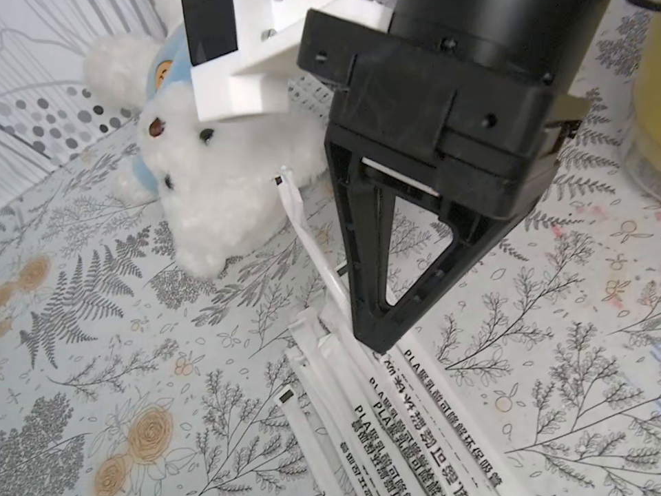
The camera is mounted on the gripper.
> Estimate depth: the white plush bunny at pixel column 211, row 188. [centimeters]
32.3
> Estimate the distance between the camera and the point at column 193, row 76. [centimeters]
19.0
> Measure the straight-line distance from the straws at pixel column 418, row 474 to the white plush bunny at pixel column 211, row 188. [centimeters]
21.7
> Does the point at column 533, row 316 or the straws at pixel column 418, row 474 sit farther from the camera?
point at column 533, row 316
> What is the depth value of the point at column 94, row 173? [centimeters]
51.0
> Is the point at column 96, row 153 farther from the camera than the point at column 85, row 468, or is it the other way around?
point at column 96, row 153
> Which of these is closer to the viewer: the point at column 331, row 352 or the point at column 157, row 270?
point at column 331, row 352
